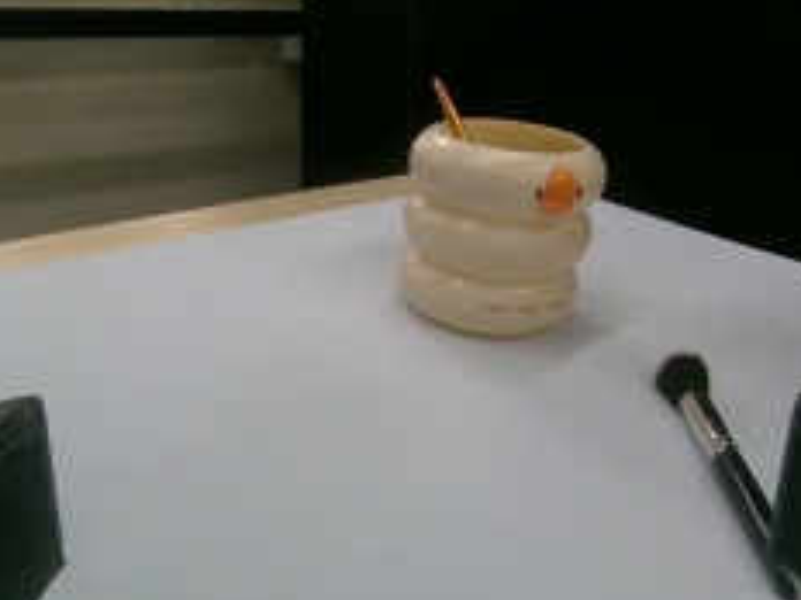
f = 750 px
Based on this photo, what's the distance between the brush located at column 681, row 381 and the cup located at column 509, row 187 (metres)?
0.122 m
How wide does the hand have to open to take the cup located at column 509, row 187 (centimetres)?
9.6 cm
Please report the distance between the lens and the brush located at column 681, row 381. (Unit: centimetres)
34.9 cm
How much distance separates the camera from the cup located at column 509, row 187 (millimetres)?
356 mm
